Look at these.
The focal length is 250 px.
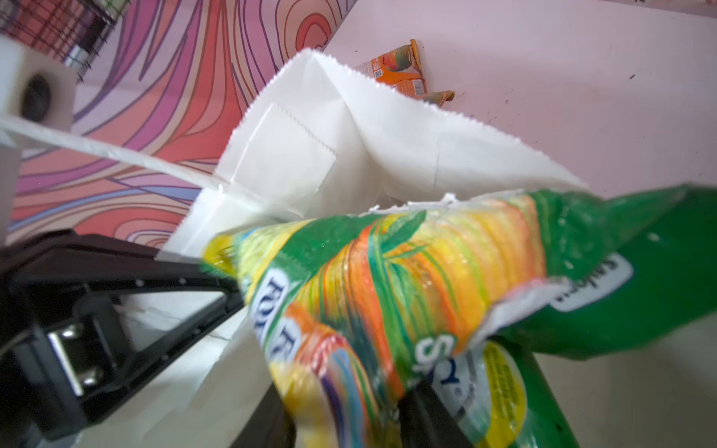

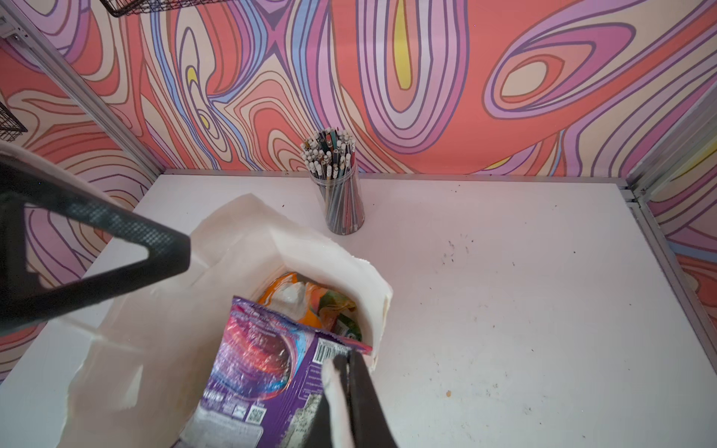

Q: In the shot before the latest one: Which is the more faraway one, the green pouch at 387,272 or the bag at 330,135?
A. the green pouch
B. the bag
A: B.
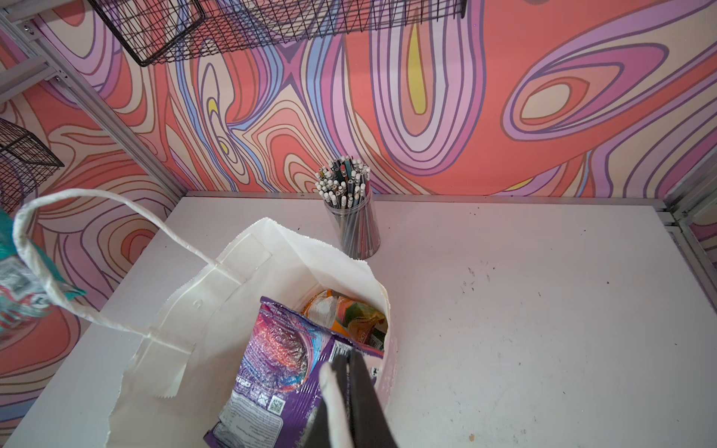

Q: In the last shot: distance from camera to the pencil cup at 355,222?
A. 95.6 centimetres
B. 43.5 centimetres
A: B.
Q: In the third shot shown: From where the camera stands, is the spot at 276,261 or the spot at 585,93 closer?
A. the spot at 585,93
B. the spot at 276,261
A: B.
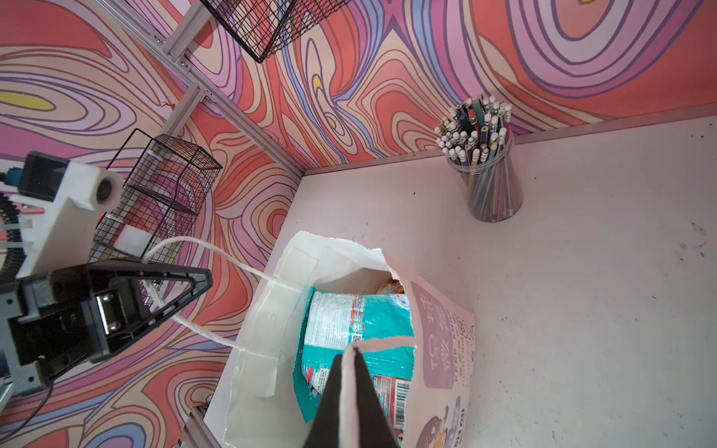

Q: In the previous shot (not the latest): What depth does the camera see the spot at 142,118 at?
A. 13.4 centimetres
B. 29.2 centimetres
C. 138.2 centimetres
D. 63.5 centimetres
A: D.
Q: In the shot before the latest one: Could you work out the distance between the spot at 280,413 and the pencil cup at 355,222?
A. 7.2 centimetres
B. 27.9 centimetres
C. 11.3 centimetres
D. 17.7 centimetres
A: B.
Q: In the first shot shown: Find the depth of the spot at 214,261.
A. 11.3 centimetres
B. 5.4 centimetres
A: A.
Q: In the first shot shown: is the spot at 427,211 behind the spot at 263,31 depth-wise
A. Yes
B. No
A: B.
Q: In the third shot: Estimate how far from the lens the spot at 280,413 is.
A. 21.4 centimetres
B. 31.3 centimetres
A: A.
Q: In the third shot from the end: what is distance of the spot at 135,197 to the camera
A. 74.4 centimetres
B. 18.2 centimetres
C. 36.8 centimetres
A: A.
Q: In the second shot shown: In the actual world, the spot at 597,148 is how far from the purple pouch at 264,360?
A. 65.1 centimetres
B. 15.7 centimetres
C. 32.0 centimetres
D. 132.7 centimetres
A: A.
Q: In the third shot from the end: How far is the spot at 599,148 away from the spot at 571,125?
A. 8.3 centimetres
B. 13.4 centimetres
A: A.
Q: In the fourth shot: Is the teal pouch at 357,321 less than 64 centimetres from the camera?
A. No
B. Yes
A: B.
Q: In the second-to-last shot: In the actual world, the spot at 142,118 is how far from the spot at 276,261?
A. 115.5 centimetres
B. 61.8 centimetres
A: B.
